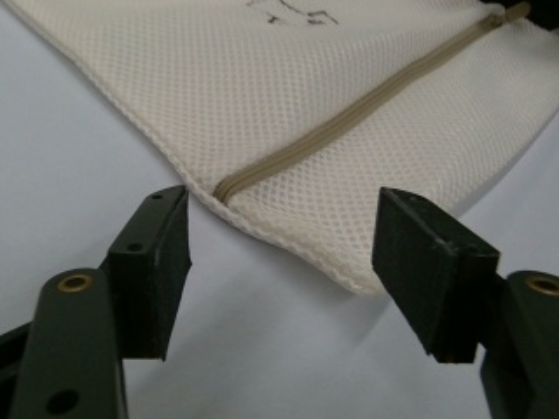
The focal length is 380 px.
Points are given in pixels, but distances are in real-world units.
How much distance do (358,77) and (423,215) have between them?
175 mm

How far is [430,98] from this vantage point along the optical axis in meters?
0.252

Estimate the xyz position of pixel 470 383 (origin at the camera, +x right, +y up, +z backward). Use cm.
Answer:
(6.7, -6.1, -14.0)

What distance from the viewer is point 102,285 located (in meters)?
0.069

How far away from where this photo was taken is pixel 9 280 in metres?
0.127

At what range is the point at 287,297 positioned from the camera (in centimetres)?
14.7

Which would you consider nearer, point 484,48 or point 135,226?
point 135,226

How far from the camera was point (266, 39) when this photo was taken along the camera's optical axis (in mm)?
244

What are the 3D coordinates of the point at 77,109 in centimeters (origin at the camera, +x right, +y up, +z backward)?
(-10.1, 5.1, -18.1)

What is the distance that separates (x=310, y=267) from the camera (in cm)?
15.6

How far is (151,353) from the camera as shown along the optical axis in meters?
0.075

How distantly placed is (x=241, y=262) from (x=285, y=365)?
42 mm

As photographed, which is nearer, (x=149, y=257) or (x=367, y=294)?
(x=149, y=257)

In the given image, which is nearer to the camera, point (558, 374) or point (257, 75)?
point (558, 374)

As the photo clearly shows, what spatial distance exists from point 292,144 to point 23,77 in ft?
0.477

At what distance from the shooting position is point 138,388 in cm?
11.7

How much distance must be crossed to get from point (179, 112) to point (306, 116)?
6.8 centimetres

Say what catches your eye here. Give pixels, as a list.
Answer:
- cream mesh zip bag (362, 79)
